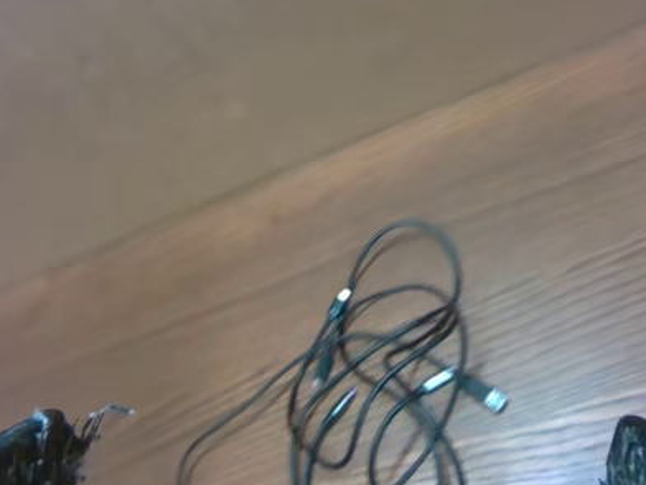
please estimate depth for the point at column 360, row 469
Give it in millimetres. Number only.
449
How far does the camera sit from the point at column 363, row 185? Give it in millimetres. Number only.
618
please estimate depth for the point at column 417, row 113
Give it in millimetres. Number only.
641
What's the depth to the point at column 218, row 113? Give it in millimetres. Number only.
612
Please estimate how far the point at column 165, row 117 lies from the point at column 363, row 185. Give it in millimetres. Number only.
235
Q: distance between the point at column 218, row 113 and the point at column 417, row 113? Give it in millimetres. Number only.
234
